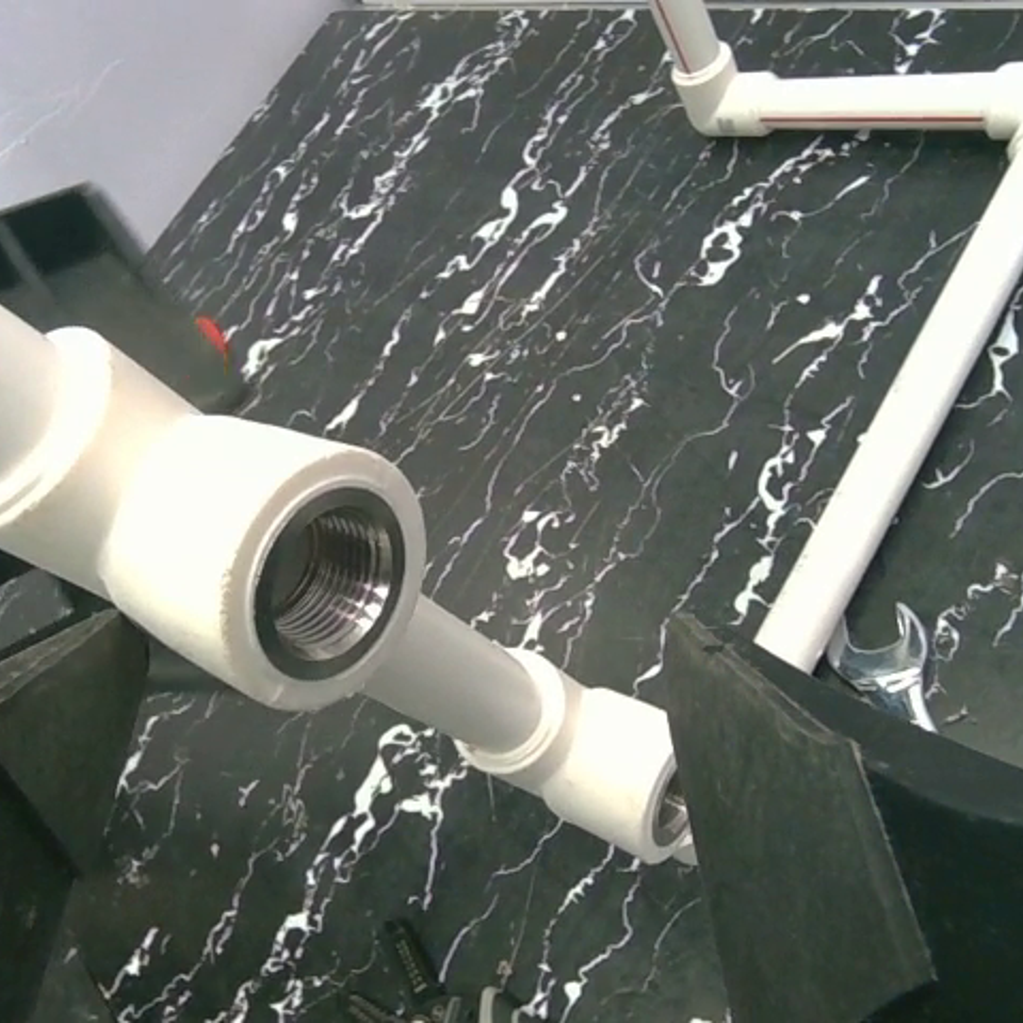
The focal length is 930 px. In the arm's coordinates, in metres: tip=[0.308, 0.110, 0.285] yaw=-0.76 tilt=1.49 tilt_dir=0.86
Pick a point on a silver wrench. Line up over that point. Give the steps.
Silver wrench: at (887, 670)
Where the gripper would land: (398, 630)
Offset right in the image ≈ 0.057 m
Offset up in the image ≈ 0.086 m (as if seen from straight overhead; perspective puts the point's pixel below the landing spot)
Image right, in the arm's axes = (cos(yaw), sin(yaw)) = (cos(-0.76), sin(-0.76)) = (0.725, -0.689)
Image up, in the arm's axes = (-sin(yaw), cos(yaw)) = (0.689, 0.725)
Move = offset right · image right + offset up · image up = 0.057 · (0.725, -0.689) + 0.086 · (0.689, 0.725) = (0.101, 0.023) m
Target = tip + move = (0.308, 0.110) + (0.101, 0.023) = (0.409, 0.133) m
Distance to move = √(0.101² + 0.023²) = 0.104 m
Lined up before the move (within 0.02 m)? 0.104 ≥ 0.02, so no
